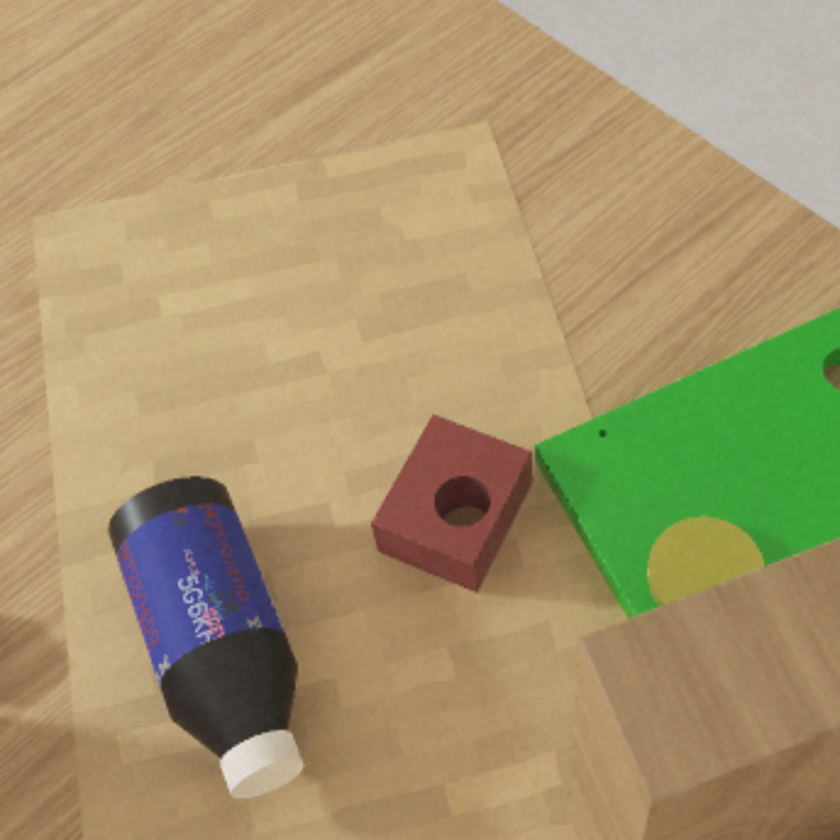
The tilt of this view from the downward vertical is 32°.
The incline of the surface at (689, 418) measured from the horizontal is 0°.
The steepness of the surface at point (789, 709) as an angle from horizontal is 0°.
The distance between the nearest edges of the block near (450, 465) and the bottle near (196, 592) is 52 mm.
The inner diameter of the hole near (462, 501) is 25 mm.
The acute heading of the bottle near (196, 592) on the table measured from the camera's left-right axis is 67°.
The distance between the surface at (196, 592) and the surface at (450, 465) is 125 mm.
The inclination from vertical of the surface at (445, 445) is 90°.
